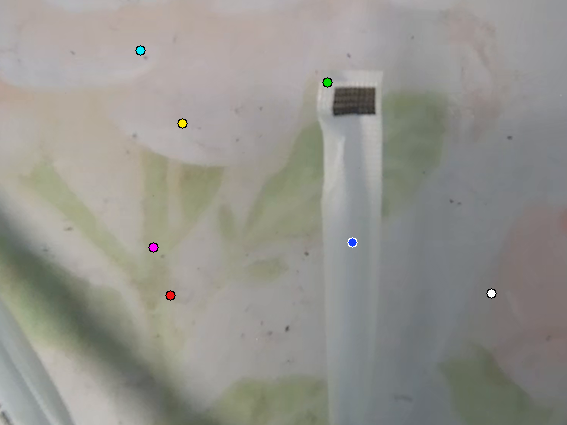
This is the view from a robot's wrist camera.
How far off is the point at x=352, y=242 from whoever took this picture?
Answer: 13 centimeters.
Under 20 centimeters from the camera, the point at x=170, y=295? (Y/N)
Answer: Y.
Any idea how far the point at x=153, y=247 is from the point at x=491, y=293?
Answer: 8 centimeters.
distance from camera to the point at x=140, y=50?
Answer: 13 centimeters.
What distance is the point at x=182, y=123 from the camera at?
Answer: 13 centimeters.
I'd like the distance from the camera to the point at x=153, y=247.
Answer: 13 centimeters.
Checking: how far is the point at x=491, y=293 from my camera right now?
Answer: 13 centimeters.
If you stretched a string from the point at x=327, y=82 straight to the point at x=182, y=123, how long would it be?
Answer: 4 centimeters.
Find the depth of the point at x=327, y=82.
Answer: 13 centimeters.
